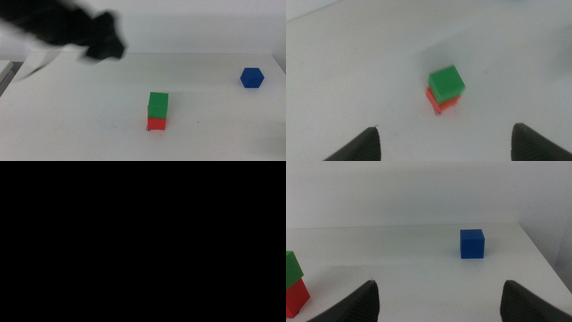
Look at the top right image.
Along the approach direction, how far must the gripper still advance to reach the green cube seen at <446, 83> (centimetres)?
24
